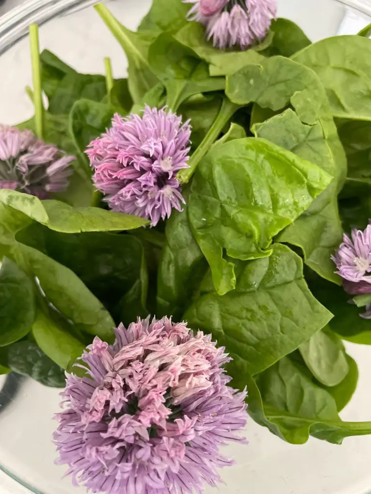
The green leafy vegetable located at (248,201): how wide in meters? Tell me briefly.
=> Approximately 0.040 m.
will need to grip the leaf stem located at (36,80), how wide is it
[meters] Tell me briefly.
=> Probably around 0.003 m.
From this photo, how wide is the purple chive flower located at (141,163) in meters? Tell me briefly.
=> roughly 0.033 m
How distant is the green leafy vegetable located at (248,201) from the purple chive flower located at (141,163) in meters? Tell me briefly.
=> 0.034 m or so.
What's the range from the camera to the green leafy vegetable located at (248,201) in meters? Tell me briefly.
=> Somewhere near 0.217 m.
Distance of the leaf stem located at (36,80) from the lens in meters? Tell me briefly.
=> It's about 0.257 m away.
